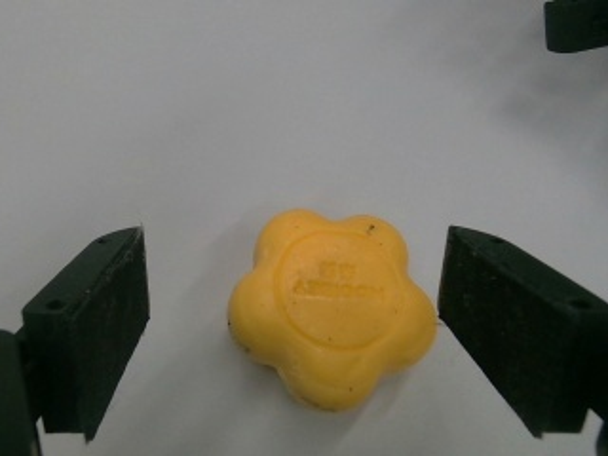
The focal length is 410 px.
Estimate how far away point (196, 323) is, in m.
0.15
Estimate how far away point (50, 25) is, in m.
0.23
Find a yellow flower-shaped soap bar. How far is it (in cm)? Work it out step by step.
Pixel: (333, 314)
Endpoints: (262, 232), (399, 369)
Size in pixels = √((399 − 262)² + (369 − 232)²) = 194 px
Real size ≈ 5.9 cm
Distance = focal length × real size / size in pixels = 410 × 5.9 / 194 = 12.5 cm
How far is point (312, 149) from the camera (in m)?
0.19
